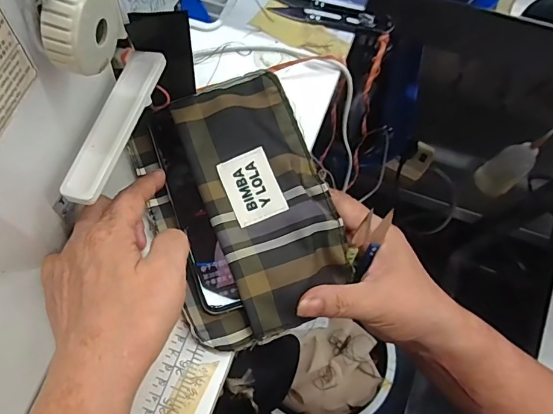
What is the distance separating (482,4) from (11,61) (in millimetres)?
385

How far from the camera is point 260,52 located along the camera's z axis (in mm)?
368

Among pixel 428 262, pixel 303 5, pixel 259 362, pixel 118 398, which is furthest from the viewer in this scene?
pixel 428 262

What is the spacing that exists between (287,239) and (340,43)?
187 mm

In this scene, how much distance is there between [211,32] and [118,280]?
247 millimetres

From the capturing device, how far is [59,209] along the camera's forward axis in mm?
254

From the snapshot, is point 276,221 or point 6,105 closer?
point 6,105

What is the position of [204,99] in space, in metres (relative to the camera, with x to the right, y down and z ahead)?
(-0.057, -0.080, 0.328)

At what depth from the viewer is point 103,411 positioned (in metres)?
0.17

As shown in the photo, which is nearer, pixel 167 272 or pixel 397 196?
pixel 167 272

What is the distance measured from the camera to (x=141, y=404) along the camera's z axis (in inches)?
9.48

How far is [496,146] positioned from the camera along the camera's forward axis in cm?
106.1

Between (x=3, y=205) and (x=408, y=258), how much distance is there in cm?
25.7

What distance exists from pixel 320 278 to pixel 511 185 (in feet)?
2.41

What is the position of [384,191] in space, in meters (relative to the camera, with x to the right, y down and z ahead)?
(0.204, -0.025, 0.885)

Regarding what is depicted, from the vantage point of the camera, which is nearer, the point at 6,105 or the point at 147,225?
the point at 6,105

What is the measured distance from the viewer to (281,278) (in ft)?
0.91

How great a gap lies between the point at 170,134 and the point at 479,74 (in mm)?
865

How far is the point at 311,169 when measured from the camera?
0.31 meters

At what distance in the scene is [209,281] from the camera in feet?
0.89

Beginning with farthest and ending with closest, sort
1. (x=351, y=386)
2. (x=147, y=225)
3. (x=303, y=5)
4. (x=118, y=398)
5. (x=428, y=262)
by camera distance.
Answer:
(x=428, y=262), (x=351, y=386), (x=303, y=5), (x=147, y=225), (x=118, y=398)

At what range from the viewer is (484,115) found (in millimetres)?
1035

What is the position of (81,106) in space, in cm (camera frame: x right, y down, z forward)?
(-11.8, -6.0, 24.6)
